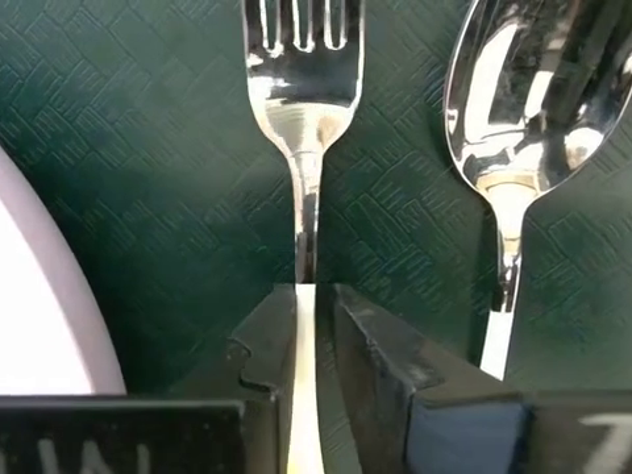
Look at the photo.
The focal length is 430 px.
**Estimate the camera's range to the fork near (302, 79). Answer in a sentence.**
The depth of the fork near (302, 79) is 0.097 m.

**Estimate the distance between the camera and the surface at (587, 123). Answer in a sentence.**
The estimated depth of the surface at (587, 123) from the camera is 0.099 m.

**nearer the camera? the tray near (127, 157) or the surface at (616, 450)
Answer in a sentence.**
Between the surface at (616, 450) and the tray near (127, 157), the nearer to the camera turns out to be the surface at (616, 450).

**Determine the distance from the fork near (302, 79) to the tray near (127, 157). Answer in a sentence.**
The Euclidean distance from the fork near (302, 79) to the tray near (127, 157) measures 0.052 m.

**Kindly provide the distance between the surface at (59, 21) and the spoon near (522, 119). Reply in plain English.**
Straight-line distance, the surface at (59, 21) to the spoon near (522, 119): 0.116 m.

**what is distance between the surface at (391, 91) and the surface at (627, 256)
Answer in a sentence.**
The 3D distance between the surface at (391, 91) and the surface at (627, 256) comes to 0.070 m.

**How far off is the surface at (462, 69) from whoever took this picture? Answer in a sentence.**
As far as I can tell, the surface at (462, 69) is 0.099 m from the camera.

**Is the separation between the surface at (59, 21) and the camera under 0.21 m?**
Yes

